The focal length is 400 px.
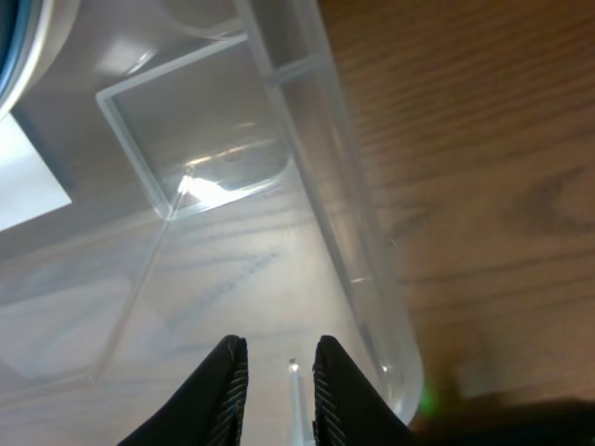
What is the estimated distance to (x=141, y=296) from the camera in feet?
0.777

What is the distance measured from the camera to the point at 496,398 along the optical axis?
0.296 m

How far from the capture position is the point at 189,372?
27.1 centimetres

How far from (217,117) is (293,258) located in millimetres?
88

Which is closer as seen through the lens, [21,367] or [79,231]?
[79,231]

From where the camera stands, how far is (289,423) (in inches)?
11.83

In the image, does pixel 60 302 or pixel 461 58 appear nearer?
pixel 461 58

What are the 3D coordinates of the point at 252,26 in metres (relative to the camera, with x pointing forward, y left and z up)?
(0.170, 0.019, 0.084)

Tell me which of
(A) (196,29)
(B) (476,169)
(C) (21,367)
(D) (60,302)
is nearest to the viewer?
(A) (196,29)

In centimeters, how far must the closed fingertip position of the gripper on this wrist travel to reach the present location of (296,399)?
21.3

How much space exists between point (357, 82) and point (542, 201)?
12.0 centimetres

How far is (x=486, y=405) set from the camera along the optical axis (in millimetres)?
299

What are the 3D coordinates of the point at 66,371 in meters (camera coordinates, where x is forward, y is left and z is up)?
(0.265, 0.158, -0.101)

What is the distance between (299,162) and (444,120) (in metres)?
0.072

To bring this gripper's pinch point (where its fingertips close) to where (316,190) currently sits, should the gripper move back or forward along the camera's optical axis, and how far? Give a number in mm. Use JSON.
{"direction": "forward", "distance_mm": 113}

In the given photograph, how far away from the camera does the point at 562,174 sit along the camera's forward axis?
0.692 ft

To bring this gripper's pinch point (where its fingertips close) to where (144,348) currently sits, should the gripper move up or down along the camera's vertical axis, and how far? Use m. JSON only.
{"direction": "down", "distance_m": 0.048}

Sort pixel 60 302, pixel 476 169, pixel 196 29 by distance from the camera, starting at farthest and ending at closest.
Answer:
pixel 60 302, pixel 476 169, pixel 196 29

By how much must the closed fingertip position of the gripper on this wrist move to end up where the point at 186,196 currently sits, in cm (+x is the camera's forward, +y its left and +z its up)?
(11.1, 5.2, 4.8)

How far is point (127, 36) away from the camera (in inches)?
6.59

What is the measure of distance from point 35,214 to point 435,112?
209 millimetres

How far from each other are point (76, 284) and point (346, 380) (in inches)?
8.28

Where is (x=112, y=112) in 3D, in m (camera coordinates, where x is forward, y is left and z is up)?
(0.182, 0.086, 0.052)

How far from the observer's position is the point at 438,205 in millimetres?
216

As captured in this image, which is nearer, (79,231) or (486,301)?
(79,231)

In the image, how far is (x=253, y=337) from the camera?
25.6 centimetres
